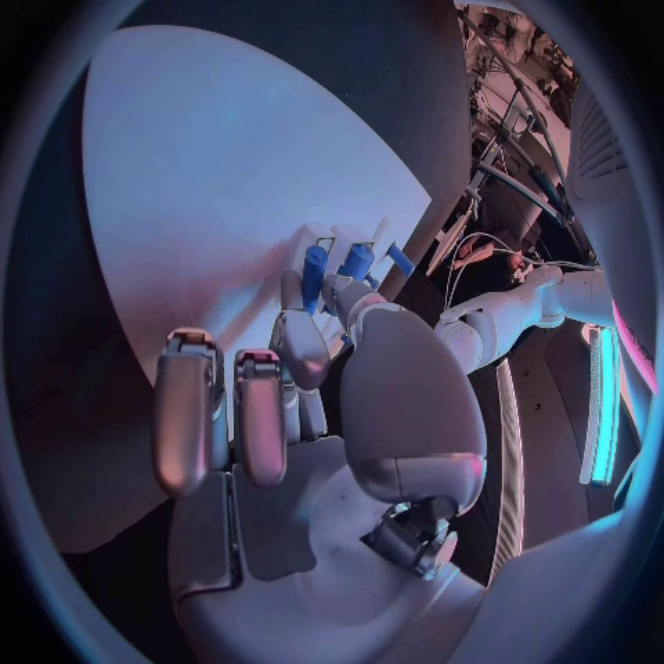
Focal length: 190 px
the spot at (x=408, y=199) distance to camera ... 0.205 meters
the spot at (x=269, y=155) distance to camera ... 0.068 meters
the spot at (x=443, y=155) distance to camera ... 0.196 meters
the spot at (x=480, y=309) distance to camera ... 0.286 meters
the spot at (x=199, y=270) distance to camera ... 0.079 meters
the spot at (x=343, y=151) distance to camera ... 0.095 meters
